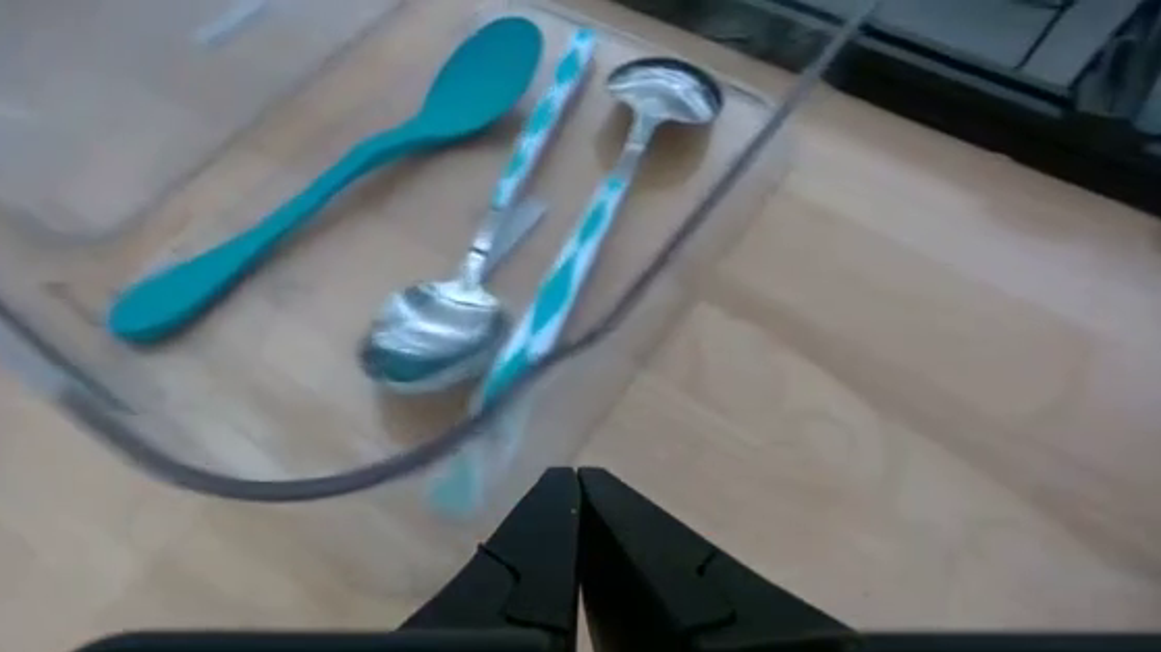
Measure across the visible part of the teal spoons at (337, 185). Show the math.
Real size ≈ 17.5 cm
Endpoints: (128, 340), (541, 36)
Size in pixels = √((541 - 128)² + (340 - 36)²) = 513 px
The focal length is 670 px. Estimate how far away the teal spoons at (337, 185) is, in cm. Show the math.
Distance from the camera = focal length · real size / size in pixels = 670 · 17.5 / 513 = 22.9 cm
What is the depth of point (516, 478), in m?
0.179
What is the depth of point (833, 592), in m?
0.166
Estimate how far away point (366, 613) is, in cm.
16.4
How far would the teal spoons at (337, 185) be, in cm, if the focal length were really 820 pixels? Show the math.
Distance from the camera = focal length · real size / size in pixels = 820 · 17.5 / 513 = 28.0 cm
